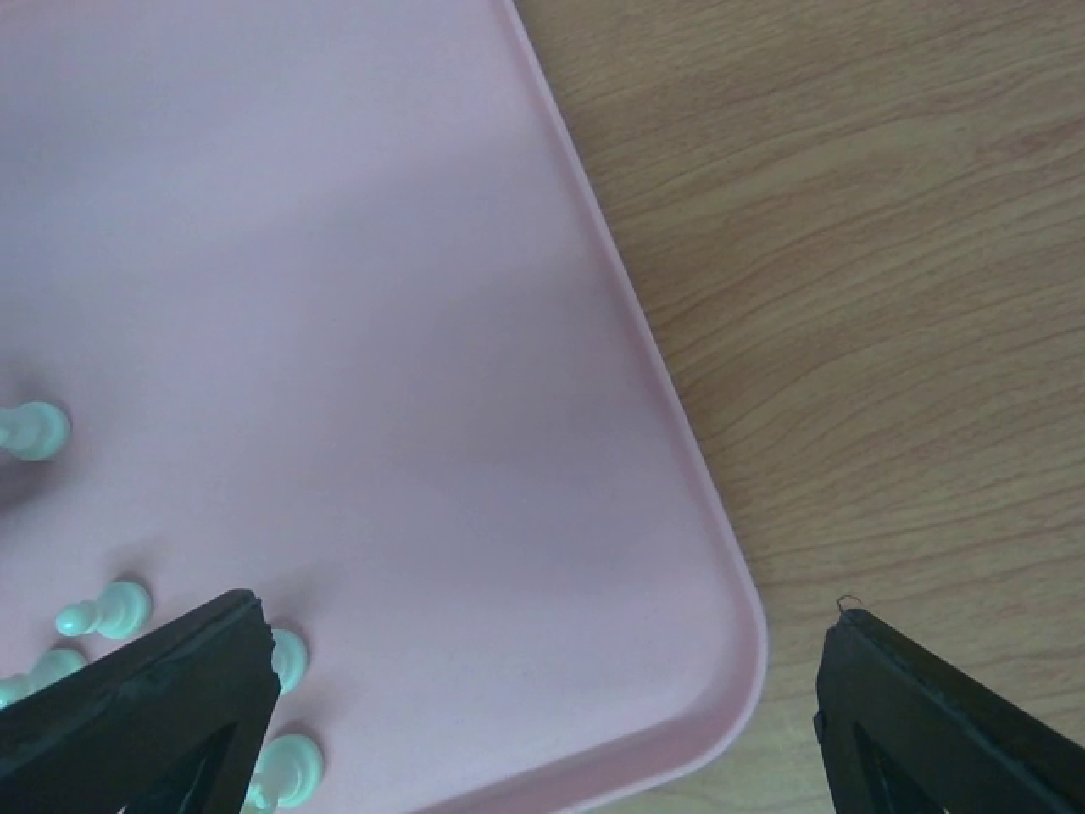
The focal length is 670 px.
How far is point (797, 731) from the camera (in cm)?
17.3
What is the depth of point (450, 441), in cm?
19.1
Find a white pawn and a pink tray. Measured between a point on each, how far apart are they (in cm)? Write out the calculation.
White pawn: at (119, 614), depth: about 18.6 cm
Pink tray: at (317, 292), depth: about 20.3 cm
Difference across the image: about 10.7 cm
Depth difference = 20.3 - 18.6 = 1.7 cm
Total distance = sqrt(difference across the image^2 + depth difference^2) = sqrt(10.7^2 + 1.7^2) = 10.8 cm
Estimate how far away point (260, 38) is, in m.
0.220
